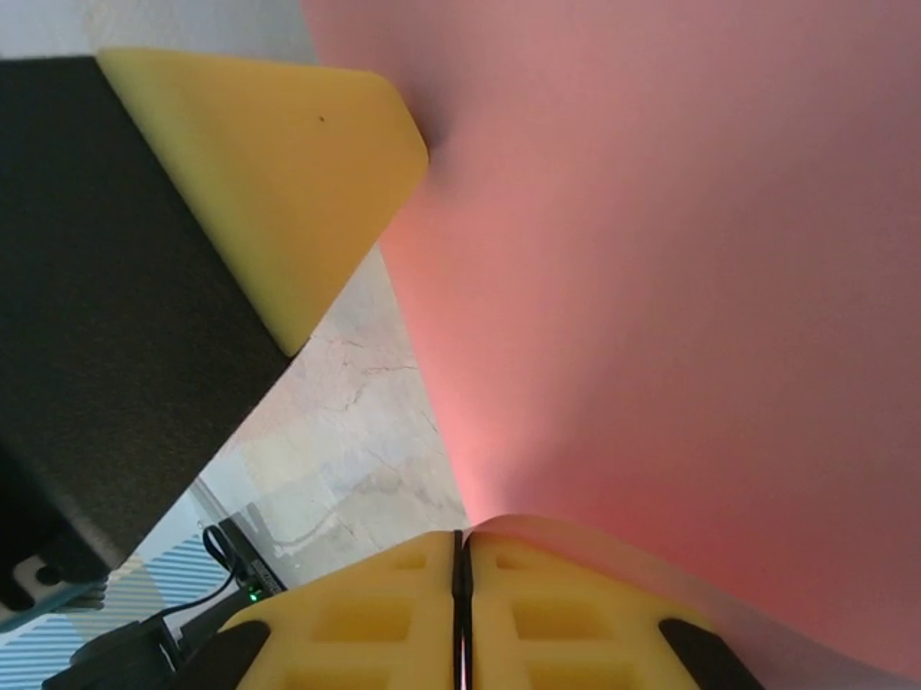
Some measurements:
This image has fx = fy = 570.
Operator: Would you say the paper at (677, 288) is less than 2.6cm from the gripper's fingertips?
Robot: No.
